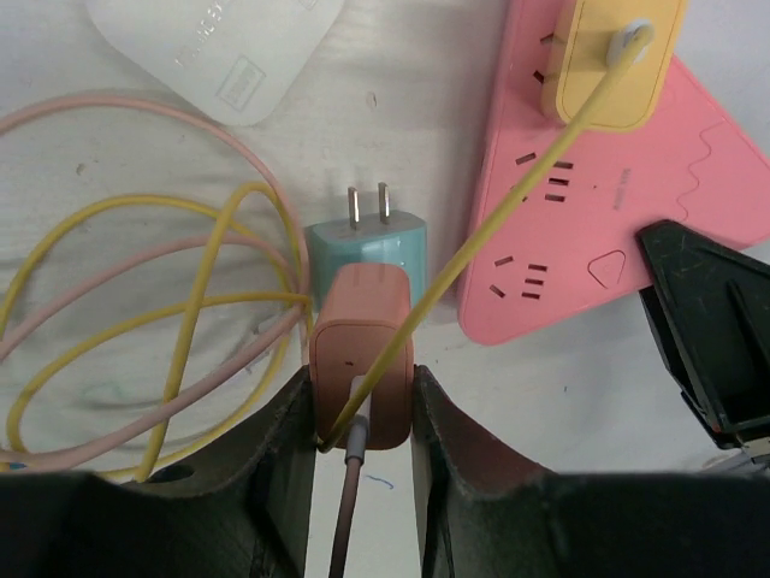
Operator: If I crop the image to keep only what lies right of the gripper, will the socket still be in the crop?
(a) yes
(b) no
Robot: a
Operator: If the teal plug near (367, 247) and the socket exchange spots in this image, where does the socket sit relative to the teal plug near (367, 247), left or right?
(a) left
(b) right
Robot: a
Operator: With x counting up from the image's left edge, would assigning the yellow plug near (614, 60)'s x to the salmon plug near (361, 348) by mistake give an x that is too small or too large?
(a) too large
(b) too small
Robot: a
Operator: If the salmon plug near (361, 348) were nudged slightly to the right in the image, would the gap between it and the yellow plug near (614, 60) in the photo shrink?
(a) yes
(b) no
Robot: a
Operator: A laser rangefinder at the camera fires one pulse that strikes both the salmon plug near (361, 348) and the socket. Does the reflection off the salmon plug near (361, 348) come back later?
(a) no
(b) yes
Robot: a
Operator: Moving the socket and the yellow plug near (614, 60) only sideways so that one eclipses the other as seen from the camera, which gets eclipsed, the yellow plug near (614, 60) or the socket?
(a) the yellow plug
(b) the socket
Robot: b
